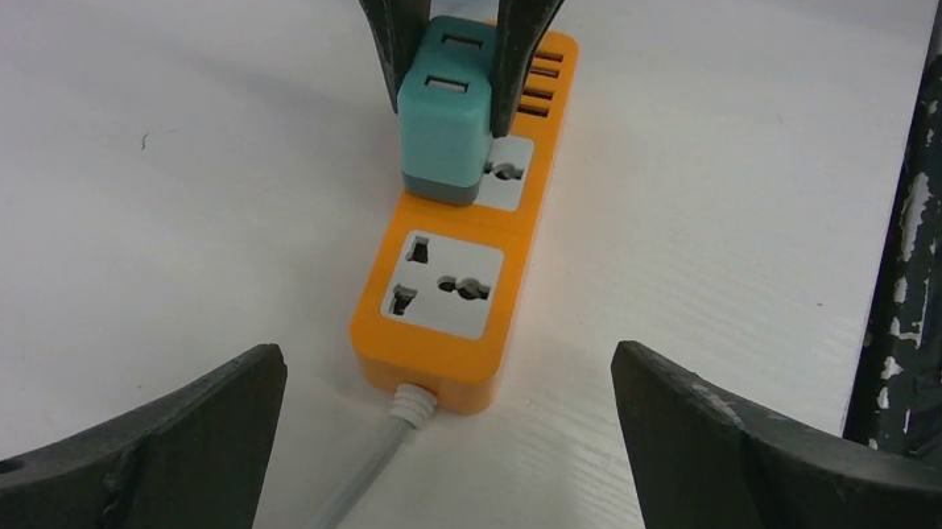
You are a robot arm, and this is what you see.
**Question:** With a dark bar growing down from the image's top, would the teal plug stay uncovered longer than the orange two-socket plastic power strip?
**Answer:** no

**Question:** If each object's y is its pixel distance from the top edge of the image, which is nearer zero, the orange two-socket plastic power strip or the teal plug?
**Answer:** the teal plug

